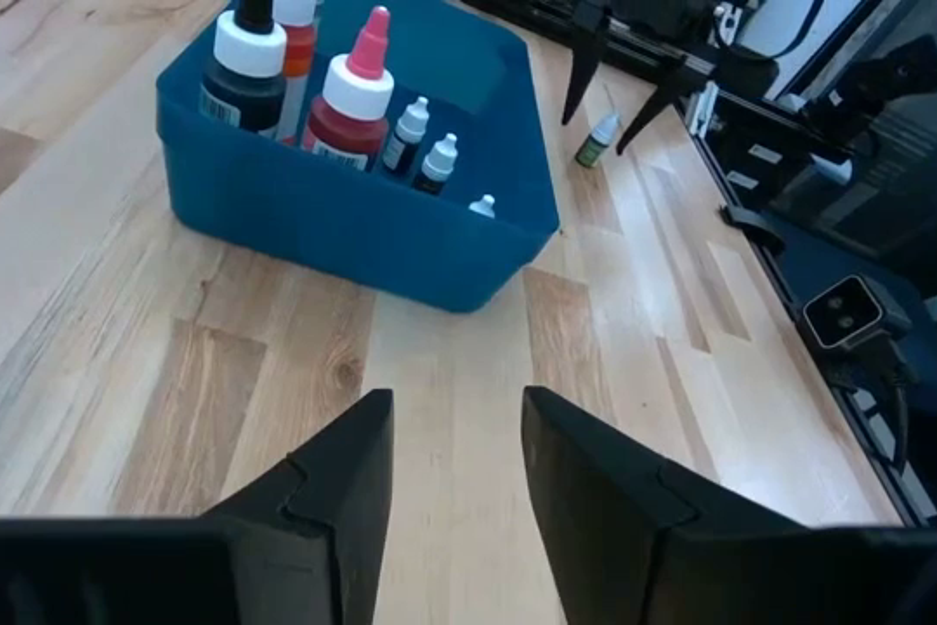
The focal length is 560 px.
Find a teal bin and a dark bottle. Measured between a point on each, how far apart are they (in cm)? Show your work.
Teal bin: pixel (335, 217), depth ≈ 26.0 cm
Dark bottle: pixel (243, 75), depth ≈ 22.6 cm
Difference in the image plane ≈ 6.1 cm
Depth difference = 26.0 − 22.6 = 3.4 cm
Distance = √(difference in the image plane² + depth difference²) = √(6.1² + 3.4²) = 7.0 cm
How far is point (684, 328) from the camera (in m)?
0.372
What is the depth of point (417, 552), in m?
0.212
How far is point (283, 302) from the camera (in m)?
0.268
